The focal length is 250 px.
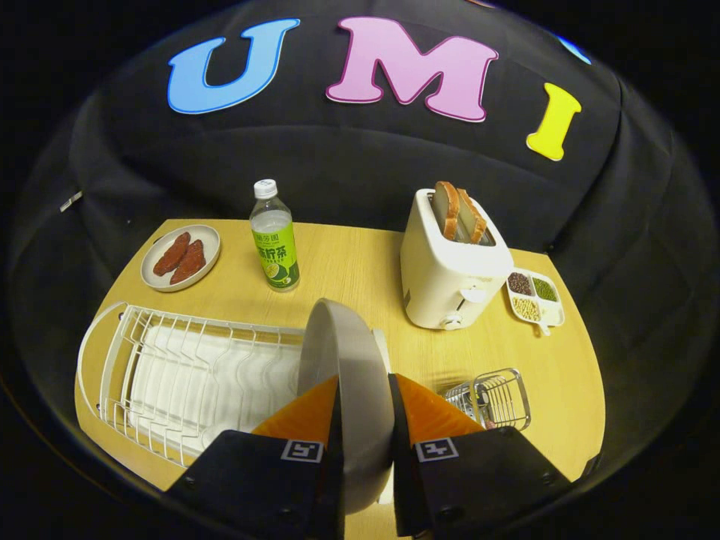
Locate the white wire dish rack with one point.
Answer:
(130, 361)

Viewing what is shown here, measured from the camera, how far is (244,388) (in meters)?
0.261

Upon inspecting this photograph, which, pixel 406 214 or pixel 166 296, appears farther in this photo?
pixel 406 214

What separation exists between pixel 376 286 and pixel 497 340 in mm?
243

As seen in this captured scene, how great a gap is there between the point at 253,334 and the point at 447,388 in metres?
0.292

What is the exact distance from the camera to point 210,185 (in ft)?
1.607

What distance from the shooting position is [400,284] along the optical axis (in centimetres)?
43.9

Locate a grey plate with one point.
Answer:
[348,361]

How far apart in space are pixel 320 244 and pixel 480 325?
358 mm

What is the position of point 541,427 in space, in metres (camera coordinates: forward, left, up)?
(0.224, -0.287, -0.286)

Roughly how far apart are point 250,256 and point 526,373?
56.2 centimetres

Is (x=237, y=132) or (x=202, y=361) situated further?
(x=237, y=132)

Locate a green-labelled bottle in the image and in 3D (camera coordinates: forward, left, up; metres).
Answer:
[274, 240], at (0.312, 0.114, 0.046)

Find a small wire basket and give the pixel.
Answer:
(493,397)

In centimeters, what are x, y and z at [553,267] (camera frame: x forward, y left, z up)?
(53.2, -53.7, 1.6)

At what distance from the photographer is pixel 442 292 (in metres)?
0.295

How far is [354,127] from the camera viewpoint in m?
0.421

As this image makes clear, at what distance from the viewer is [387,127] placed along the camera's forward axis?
426 millimetres

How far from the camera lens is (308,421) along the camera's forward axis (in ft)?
0.269

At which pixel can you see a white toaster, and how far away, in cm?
[449,277], 27.5 cm

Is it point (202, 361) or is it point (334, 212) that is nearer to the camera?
point (202, 361)

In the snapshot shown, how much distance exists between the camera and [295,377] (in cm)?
28.4
